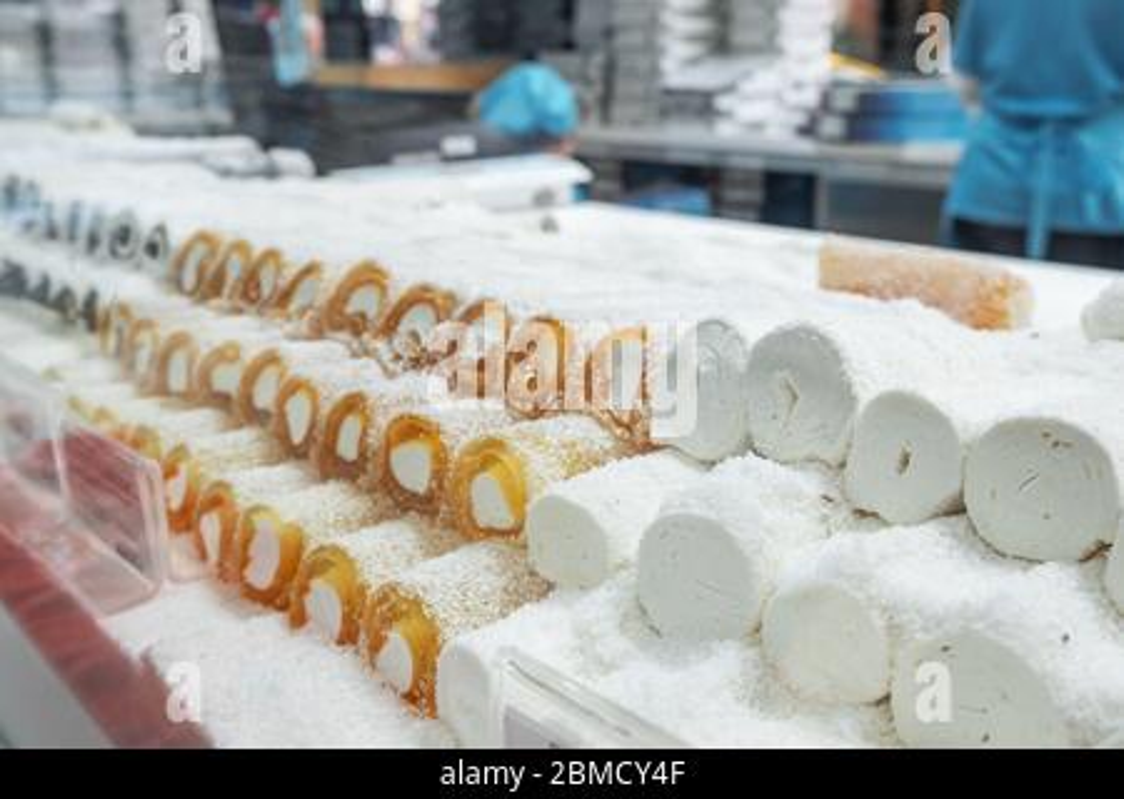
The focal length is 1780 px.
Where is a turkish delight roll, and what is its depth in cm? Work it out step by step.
Pixel: (872, 605)
Opposite edges: (770, 662), (980, 543)
Span in pixels = √((980 - 770)² + (662 - 543)²) = 241 px
Actual span ≈ 8.0 cm
Distance = focal length · actual span / span in pixels = 1780 · 8.0 / 241 = 59.1 cm
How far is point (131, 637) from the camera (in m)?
0.73
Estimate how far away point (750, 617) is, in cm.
61.6
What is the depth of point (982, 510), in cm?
60.0
